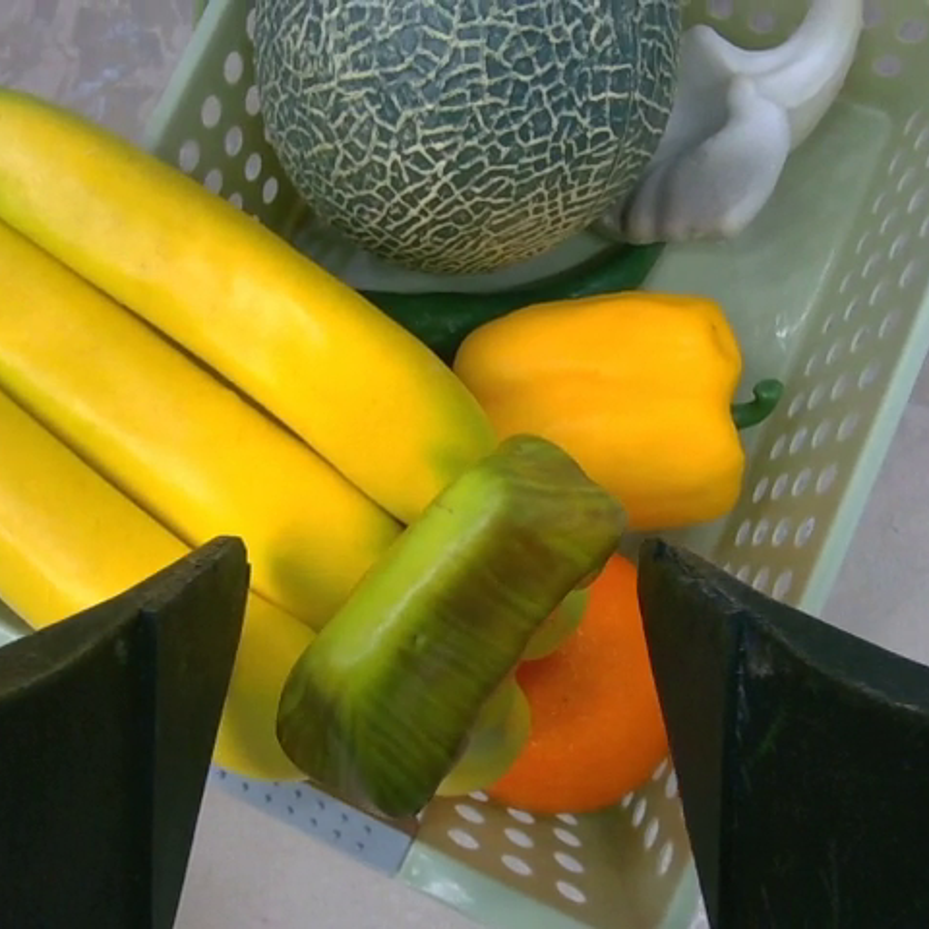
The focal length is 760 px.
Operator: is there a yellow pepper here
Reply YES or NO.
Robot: YES.
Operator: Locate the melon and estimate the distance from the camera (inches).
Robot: 465,115, 6.8 inches
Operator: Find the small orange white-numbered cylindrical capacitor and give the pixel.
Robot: This photo doesn't show any small orange white-numbered cylindrical capacitor.
